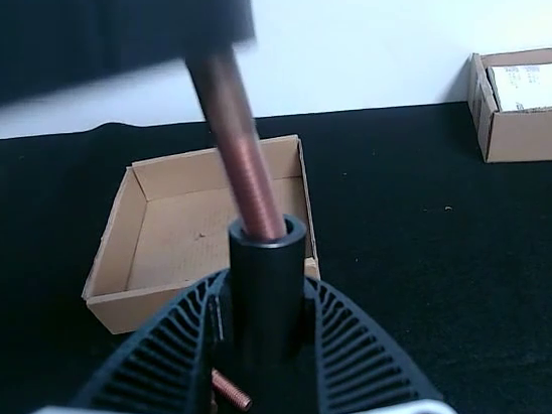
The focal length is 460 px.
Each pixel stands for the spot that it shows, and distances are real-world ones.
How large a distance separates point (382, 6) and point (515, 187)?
197 mm

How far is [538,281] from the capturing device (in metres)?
0.300

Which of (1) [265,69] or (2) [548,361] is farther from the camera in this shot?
(1) [265,69]

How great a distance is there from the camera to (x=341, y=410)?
8.3 cm

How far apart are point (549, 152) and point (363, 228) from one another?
6.58 inches

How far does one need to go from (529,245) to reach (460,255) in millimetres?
47

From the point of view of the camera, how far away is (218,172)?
1.334 ft

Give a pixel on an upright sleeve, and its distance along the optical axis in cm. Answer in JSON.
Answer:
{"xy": [267, 249], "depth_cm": 10.6}

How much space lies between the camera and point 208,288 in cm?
11.8

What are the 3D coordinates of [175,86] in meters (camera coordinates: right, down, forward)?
(-0.107, -0.130, 0.491)

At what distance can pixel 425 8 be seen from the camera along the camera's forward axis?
0.410m

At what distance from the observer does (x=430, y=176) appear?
393 millimetres

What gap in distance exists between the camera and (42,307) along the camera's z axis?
357mm

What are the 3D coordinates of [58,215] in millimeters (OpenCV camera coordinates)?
(-208, 8, 441)

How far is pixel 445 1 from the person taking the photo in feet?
1.327

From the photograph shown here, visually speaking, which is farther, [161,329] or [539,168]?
[539,168]

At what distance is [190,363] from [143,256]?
0.960 feet

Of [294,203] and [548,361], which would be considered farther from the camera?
[294,203]
